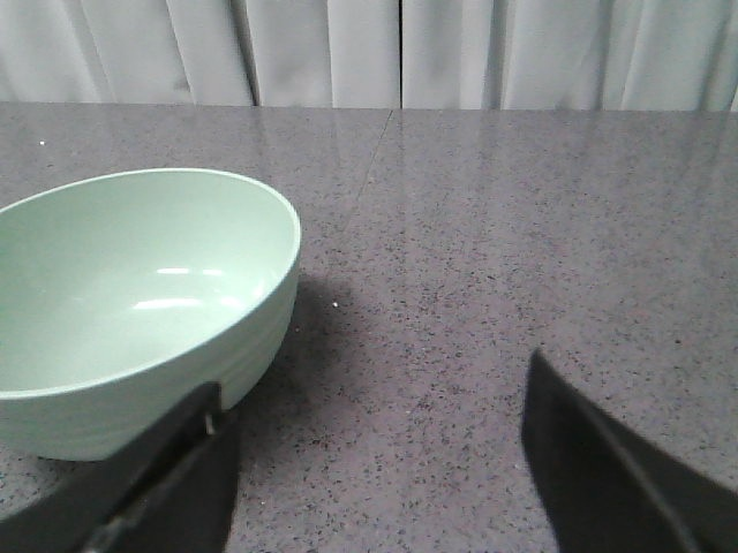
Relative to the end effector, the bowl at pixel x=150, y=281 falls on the left.
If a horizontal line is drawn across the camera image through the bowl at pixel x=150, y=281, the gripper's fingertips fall below it.
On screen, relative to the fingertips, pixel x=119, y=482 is lower.
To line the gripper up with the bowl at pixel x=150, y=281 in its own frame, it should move 0.15 m left and 0.08 m down.
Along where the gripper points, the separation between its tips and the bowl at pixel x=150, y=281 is 0.26 m.
